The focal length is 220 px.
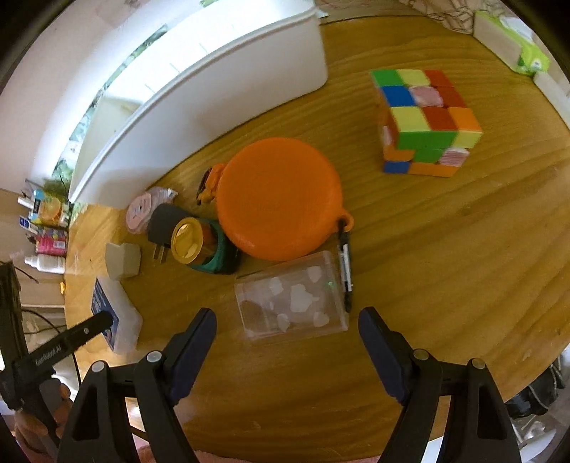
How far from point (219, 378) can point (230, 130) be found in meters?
0.220

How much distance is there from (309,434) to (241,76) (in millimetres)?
274

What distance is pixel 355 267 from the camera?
5.31 inches

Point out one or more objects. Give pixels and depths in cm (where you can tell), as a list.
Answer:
- small clear plastic case (290,297)
- white storage bin (199,95): 12.3 cm
- wooden table (445,249): 11.7 cm

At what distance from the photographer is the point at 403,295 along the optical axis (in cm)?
12.3

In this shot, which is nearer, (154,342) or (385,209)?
(385,209)

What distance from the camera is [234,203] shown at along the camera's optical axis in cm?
11.6

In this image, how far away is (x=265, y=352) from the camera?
147 millimetres

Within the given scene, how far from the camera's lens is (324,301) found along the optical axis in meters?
0.138

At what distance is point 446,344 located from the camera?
108 millimetres

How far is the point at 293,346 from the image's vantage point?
14.1cm

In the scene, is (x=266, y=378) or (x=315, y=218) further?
(x=266, y=378)

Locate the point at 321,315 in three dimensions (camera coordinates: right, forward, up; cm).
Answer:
(2.1, 13.8, -4.2)

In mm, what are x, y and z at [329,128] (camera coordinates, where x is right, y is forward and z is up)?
(32, 151, 97)

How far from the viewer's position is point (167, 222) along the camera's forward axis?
0.534 ft

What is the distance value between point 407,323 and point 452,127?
11.7 centimetres

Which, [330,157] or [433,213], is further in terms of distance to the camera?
[330,157]

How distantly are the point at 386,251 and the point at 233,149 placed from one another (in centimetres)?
15.1
